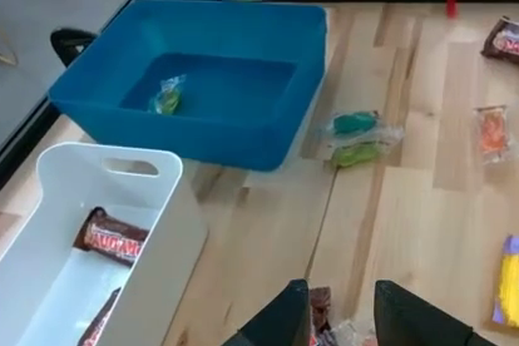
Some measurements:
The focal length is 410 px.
- If the gripper sweeps from the far right of the camera view to the far left, does it pass the dark brown-red candy bar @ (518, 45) before or after passing its current position?
- Before
- To back off from the dark brown-red candy bar, should the gripper head left or right in the camera's view?
- Left
